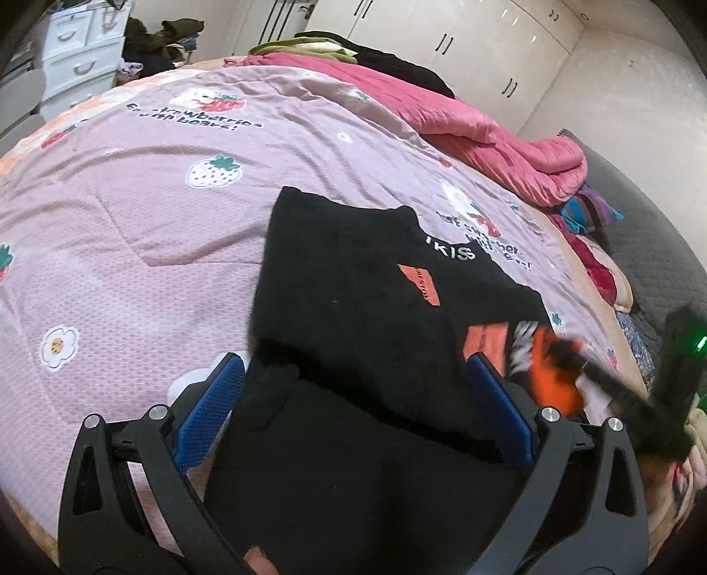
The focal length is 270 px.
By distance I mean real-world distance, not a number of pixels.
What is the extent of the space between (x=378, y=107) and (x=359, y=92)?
62mm

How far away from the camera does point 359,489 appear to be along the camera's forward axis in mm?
120

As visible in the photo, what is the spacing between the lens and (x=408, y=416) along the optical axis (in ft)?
0.519

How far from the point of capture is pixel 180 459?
50 mm

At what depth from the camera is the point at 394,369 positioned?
0.173 meters

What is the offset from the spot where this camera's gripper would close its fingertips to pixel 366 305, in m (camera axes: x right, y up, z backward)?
(0.010, 0.017, -0.070)

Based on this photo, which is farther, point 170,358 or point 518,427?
point 170,358

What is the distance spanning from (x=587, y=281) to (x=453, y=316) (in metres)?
0.989

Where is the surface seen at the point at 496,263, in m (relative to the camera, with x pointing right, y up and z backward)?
(0.223, 0.028, -0.383)

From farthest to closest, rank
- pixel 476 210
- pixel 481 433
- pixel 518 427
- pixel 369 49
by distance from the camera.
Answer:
pixel 369 49 → pixel 476 210 → pixel 481 433 → pixel 518 427

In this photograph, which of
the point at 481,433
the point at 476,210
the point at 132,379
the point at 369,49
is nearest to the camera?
the point at 132,379

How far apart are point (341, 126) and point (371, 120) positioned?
167mm

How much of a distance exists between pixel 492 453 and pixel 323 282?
18.7cm

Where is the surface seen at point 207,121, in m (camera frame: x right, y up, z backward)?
(-0.226, 0.249, -0.326)

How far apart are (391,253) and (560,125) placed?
282.0 cm

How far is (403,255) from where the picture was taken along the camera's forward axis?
291 mm

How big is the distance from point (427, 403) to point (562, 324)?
0.415 m

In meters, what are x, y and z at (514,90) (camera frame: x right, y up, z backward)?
(1.636, 1.947, -1.885)

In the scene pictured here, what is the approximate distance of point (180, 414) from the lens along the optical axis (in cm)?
6.3

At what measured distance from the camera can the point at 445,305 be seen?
26.7 centimetres

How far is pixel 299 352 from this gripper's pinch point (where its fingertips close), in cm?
4.1

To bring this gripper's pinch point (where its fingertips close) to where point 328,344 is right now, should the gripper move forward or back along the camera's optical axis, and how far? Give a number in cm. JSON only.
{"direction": "forward", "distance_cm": 3.4}

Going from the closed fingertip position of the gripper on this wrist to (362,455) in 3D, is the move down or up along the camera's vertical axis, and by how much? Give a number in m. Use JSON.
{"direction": "down", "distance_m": 0.066}

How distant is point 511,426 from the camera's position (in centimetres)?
6.6

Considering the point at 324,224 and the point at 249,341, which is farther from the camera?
the point at 324,224

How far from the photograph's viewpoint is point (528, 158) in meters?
1.068

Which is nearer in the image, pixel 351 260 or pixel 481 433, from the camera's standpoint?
pixel 481 433
